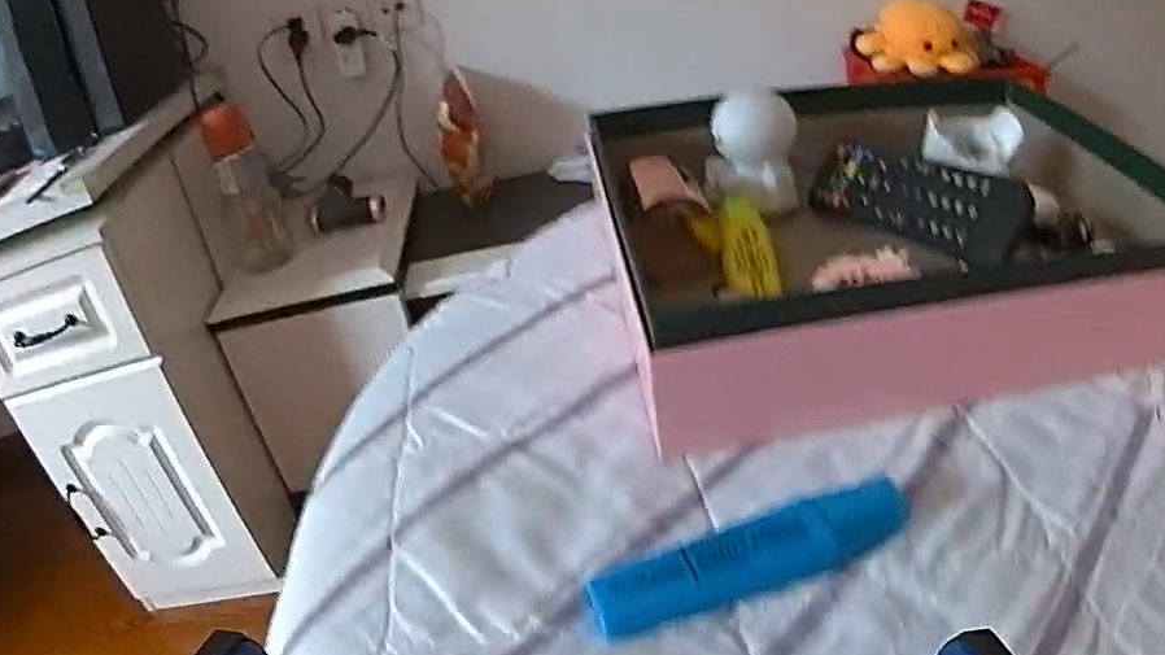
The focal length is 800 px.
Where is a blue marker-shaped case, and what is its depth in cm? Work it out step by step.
Pixel: (749, 557)
Edges: (735, 523), (762, 597)
Size in pixels = √((762 - 735)² + (597 - 523)²) = 79 px
Actual size ≈ 2.4 cm
Depth = focal length × actual size / size in pixels = 800 × 2.4 / 79 = 24.3 cm
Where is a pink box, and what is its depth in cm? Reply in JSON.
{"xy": [941, 346], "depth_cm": 27.0}
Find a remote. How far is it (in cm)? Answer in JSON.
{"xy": [921, 204], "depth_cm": 34.6}
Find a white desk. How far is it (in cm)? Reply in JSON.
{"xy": [72, 333], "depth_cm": 86.7}
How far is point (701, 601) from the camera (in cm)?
22.5
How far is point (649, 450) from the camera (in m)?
0.291
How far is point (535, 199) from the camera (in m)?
1.278
